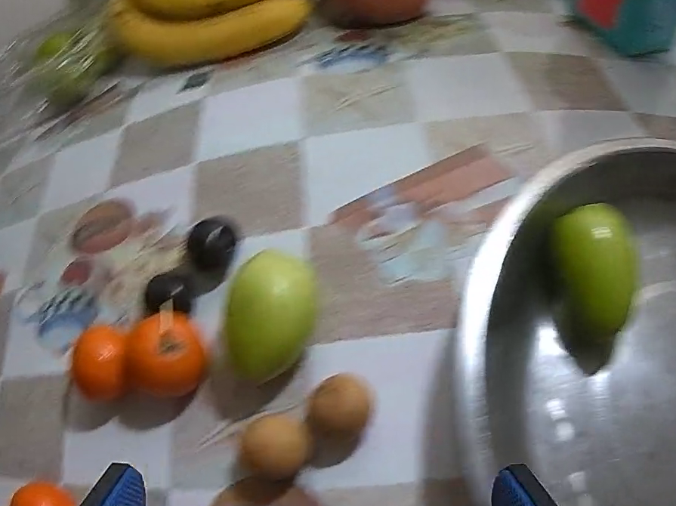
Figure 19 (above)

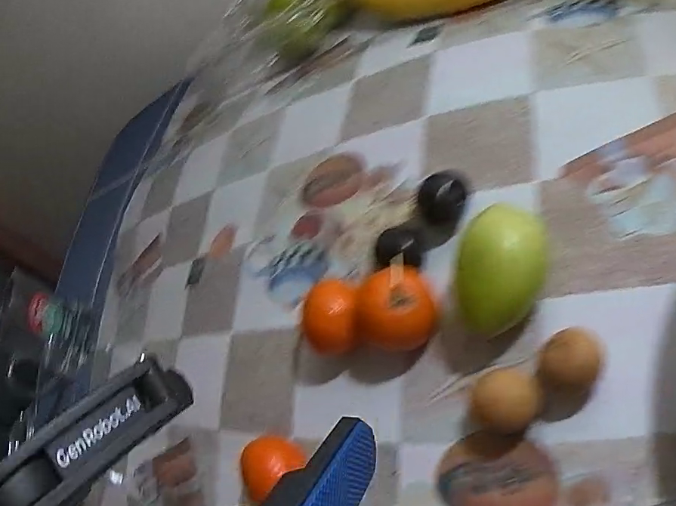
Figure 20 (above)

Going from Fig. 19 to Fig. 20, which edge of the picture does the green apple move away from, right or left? left
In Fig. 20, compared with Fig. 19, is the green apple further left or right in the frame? right
